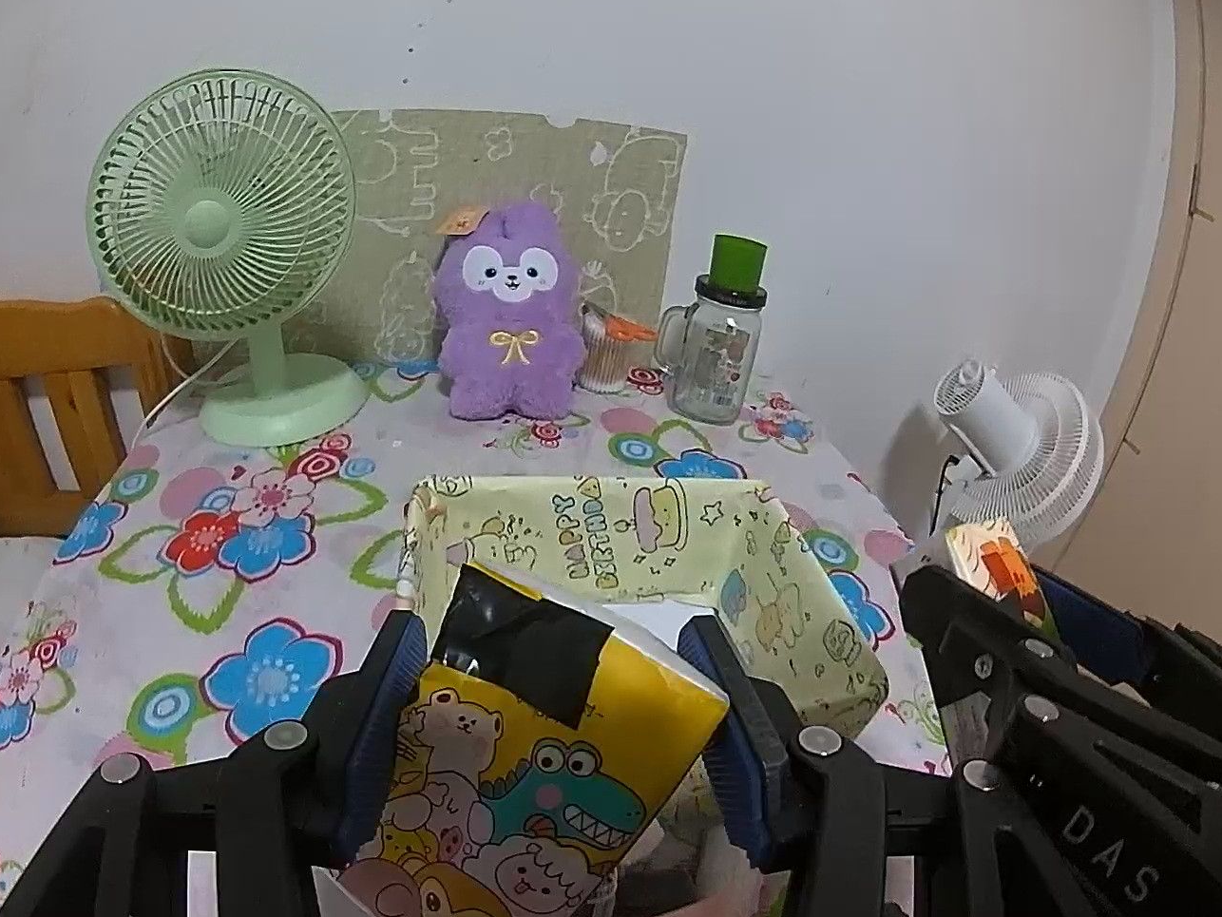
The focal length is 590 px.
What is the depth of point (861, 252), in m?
0.64
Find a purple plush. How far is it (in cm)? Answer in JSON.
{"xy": [506, 282], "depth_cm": 52.1}
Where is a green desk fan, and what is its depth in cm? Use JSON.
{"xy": [221, 197], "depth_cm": 32.1}
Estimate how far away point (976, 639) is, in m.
0.10
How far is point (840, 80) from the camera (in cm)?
51.2
